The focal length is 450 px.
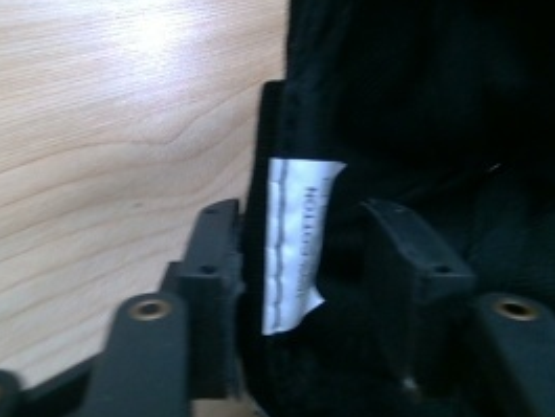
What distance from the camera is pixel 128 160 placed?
0.158 metres

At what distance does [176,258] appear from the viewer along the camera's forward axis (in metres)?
0.140

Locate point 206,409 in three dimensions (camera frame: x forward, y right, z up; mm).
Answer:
(116, -19, -52)

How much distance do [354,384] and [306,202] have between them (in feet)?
0.138

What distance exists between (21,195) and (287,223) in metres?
0.100

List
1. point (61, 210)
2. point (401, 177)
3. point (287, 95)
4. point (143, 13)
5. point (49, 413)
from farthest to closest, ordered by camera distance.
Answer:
point (143, 13), point (401, 177), point (61, 210), point (287, 95), point (49, 413)

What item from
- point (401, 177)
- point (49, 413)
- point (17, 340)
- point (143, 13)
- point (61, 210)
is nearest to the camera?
point (49, 413)

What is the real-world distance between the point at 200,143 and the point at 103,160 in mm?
36

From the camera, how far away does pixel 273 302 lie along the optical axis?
0.273ft

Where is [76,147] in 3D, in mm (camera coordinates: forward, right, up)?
(155, -70, 21)

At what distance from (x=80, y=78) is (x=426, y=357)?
0.161 m

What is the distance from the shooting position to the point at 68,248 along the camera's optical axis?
13.3cm

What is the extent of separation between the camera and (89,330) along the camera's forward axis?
4.75 inches

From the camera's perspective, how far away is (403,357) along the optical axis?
0.257 ft

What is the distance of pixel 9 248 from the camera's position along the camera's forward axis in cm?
12.8

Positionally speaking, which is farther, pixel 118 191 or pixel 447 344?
pixel 118 191

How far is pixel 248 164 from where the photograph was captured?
0.558 feet

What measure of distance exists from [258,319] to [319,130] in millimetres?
36

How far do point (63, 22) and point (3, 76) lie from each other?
0.139ft

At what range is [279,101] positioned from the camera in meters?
0.082

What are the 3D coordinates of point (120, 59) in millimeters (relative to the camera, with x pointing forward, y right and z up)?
(187, -66, 62)

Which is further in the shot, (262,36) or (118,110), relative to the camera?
(262,36)

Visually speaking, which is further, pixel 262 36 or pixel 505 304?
pixel 262 36
